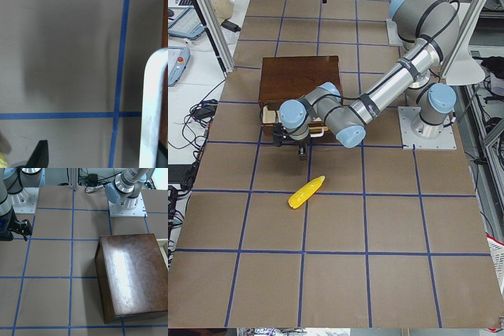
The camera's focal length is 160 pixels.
how far should the hand go to the side and up or down to be in front of the white metal handle at pixel 151,105
1: left: 1.7 in and down: 1.7 in
2: left: 1.7 in and up: 1.7 in
3: right: 1.7 in and up: 1.7 in
4: right: 1.7 in and down: 1.7 in
Answer: 3
Quick one: depth of the white metal handle at pixel 151,105?
1: 10.3 in
2: 5.2 in
Answer: 2
